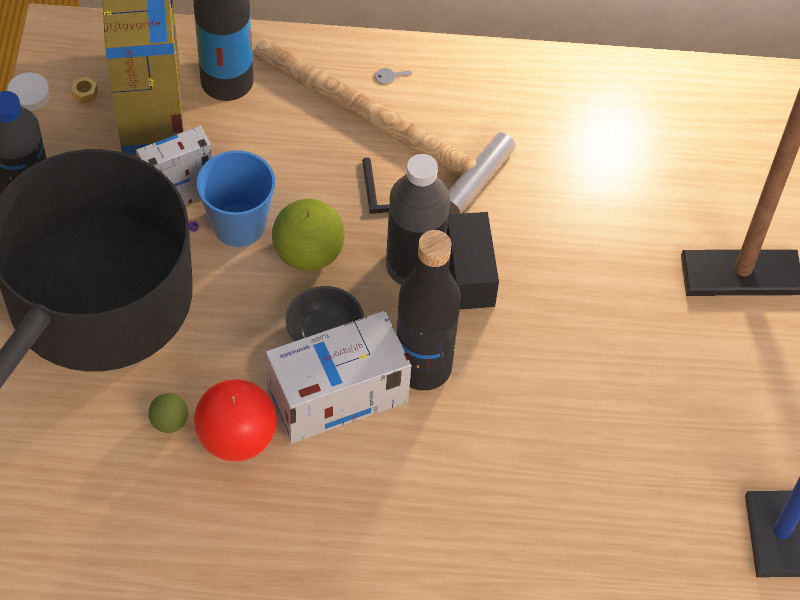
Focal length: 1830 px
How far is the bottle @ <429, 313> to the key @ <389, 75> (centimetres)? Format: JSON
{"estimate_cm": 43}

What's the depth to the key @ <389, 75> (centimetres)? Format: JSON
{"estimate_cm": 208}

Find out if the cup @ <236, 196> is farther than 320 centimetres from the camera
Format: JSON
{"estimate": false}

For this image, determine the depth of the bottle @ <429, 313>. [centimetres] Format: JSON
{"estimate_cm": 175}

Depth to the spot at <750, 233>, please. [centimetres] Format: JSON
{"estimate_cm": 188}

